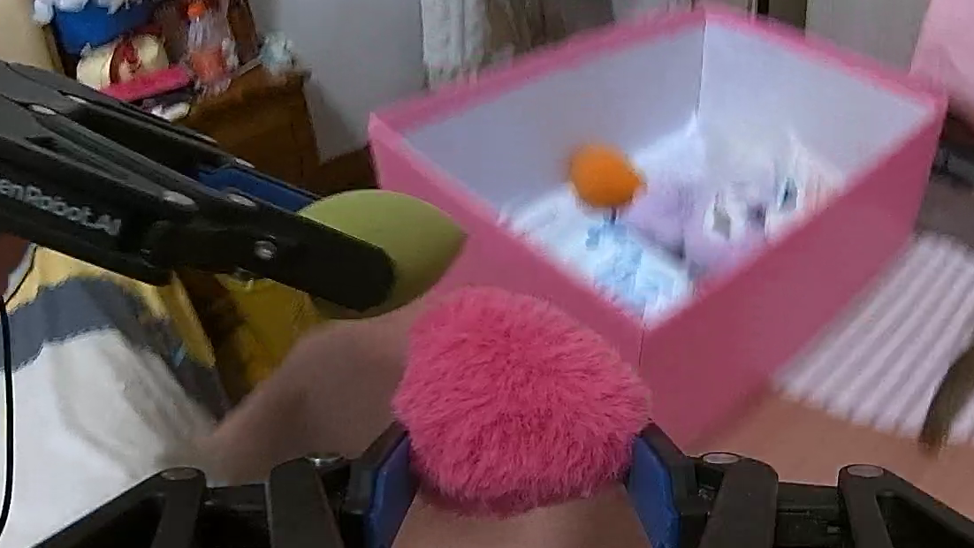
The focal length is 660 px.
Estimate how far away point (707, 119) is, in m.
0.503
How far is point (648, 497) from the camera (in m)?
0.116
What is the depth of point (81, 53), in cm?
102.9
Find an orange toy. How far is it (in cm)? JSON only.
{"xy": [605, 179], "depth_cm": 42.3}
